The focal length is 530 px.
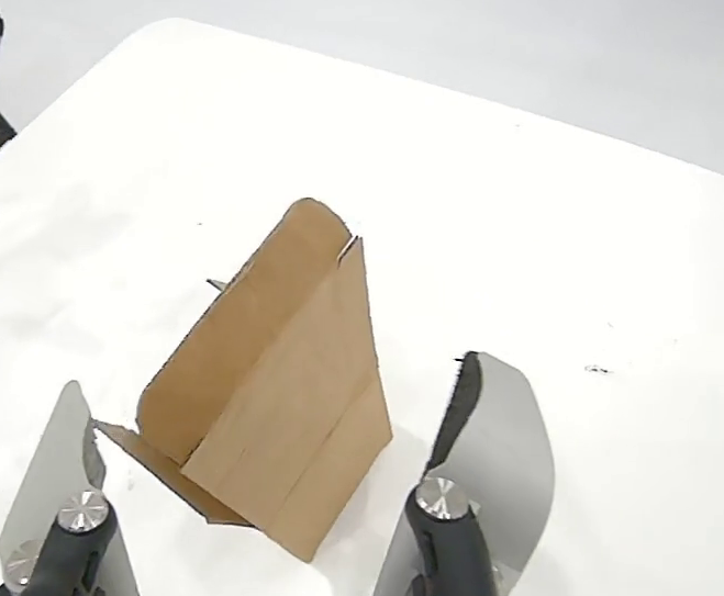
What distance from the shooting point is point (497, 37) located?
61.09 inches

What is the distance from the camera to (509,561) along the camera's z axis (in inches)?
3.20

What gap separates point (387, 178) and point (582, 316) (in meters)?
0.161

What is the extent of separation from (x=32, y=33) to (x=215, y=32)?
88.92 inches

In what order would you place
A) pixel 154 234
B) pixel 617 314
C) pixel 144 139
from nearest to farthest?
pixel 617 314 < pixel 154 234 < pixel 144 139

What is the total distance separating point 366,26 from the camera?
1.699 metres

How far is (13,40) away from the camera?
2.191 meters

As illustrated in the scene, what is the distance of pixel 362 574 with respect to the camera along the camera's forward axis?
0.793 feet

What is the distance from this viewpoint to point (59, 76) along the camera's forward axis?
1.939 metres

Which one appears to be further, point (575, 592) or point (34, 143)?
point (34, 143)

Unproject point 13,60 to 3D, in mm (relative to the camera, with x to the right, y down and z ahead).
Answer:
(-1441, -992, 2087)

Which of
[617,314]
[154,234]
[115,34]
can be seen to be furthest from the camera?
[115,34]

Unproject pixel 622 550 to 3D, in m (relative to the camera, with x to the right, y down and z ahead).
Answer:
(0.114, 0.111, 0.234)

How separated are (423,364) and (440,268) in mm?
66

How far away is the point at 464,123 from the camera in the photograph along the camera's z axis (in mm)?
399

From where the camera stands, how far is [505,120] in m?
0.393

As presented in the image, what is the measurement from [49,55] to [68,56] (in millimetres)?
122

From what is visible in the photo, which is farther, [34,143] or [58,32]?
[58,32]

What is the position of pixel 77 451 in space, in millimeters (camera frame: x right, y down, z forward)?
(-56, 30, 93)

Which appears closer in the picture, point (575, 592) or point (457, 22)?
point (575, 592)

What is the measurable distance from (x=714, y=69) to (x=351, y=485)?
1.493 m

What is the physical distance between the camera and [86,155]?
1.546 ft

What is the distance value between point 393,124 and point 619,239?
0.178 meters
